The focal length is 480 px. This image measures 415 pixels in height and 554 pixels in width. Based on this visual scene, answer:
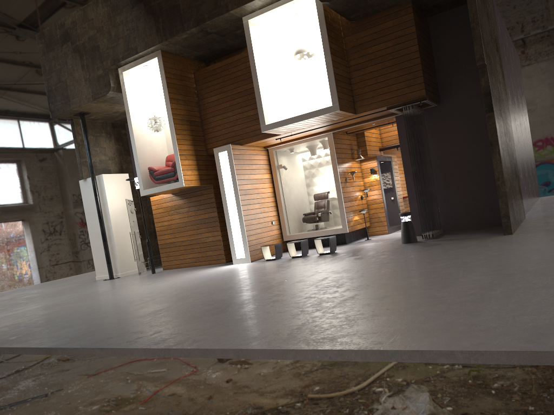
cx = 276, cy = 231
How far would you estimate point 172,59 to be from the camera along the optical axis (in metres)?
12.5

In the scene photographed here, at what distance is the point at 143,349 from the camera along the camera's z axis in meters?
4.86

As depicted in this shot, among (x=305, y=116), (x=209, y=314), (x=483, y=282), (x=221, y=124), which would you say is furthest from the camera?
(x=221, y=124)

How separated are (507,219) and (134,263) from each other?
10.9 m

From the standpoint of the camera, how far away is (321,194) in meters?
14.4

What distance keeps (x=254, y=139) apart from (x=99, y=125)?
6.22 m

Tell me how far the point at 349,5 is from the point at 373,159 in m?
5.05

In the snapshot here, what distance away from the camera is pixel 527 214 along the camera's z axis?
12.7 meters

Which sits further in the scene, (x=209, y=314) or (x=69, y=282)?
(x=69, y=282)

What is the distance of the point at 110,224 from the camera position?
1467 cm

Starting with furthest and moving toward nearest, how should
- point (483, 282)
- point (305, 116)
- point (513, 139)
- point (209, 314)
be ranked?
point (513, 139) > point (305, 116) > point (209, 314) > point (483, 282)

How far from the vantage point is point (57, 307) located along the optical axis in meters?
9.61

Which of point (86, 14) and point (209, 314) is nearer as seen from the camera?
point (209, 314)

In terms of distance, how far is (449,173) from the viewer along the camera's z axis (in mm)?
11388

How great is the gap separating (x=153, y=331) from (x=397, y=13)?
8.43 meters

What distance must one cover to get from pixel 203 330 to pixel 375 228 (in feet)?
31.9

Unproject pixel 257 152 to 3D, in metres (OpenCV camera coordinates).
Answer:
(-0.55, -2.20, 13.26)

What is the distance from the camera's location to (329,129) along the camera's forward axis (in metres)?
12.5

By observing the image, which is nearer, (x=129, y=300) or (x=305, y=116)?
(x=129, y=300)

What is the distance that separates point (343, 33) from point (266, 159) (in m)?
4.11

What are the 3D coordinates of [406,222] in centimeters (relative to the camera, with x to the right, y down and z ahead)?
(286, -20, 1060)

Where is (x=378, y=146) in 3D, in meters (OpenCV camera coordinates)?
(3.18, -2.66, 14.93)

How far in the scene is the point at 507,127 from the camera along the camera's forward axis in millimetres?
10851
